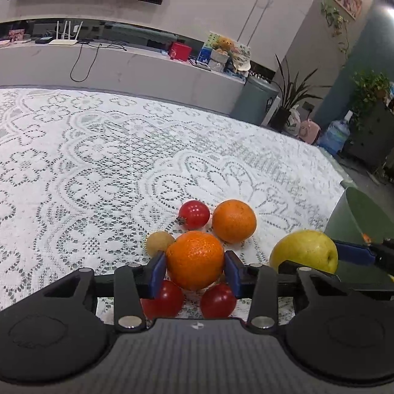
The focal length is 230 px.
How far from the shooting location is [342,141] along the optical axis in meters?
2.133

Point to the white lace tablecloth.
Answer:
(75, 169)

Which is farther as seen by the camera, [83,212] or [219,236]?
[219,236]

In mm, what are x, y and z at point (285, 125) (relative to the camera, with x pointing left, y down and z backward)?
(-868, -715, -2044)

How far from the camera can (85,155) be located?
0.847 feet

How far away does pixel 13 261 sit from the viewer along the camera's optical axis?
0.137 metres

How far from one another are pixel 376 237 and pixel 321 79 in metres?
2.318

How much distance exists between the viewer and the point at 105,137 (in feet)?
0.986

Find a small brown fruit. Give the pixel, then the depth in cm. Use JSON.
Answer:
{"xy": [159, 241], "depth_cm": 18.6}

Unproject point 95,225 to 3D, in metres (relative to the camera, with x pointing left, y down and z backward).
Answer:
(0.095, 0.026, -0.197)

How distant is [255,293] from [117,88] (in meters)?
1.658

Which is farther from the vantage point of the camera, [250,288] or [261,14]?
[261,14]

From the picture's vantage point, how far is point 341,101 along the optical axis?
2130 millimetres

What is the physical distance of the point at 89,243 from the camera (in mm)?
181

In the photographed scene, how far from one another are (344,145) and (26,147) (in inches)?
116.42

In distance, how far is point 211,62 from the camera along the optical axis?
1585mm

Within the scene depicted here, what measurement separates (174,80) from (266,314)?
168.2cm

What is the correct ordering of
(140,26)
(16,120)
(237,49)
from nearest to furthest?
(16,120), (140,26), (237,49)

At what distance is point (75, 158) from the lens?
0.248 m
